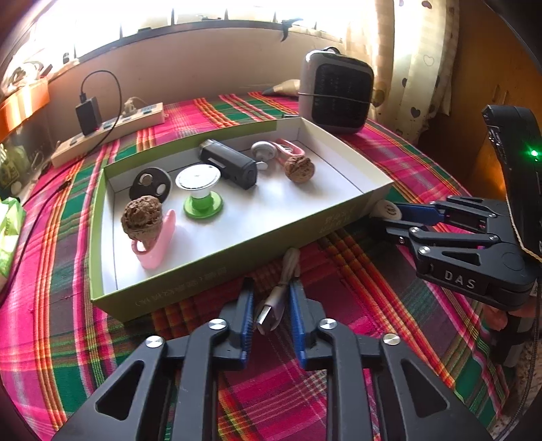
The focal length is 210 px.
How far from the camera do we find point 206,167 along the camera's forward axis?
0.506 feet

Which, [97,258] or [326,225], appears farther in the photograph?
[326,225]

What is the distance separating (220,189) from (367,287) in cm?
14.9

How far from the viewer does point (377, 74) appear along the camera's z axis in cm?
35.2

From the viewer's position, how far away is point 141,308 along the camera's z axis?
0.326ft

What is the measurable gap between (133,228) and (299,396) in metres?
0.135

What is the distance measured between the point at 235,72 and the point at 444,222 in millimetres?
577

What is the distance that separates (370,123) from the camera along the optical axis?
38.2 cm

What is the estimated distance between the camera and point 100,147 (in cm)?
25.3

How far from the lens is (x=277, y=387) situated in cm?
9.1

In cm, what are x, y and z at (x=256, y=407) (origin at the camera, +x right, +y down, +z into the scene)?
(-0.8, 9.4, 8.2)

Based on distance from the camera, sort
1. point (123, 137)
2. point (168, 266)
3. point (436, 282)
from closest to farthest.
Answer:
1. point (436, 282)
2. point (168, 266)
3. point (123, 137)

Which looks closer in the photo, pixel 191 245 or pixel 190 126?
pixel 191 245

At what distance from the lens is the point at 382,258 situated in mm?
152

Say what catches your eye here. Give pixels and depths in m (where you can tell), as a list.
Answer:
- coiled white USB cable (276, 302)
- shallow green-sided box (217, 268): 0.110 m
- green-based spool (202, 195): 0.151 m

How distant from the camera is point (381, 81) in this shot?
0.361m

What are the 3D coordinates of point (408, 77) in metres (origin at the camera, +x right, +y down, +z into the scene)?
(0.538, -0.599, 0.515)

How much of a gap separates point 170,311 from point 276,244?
0.079m
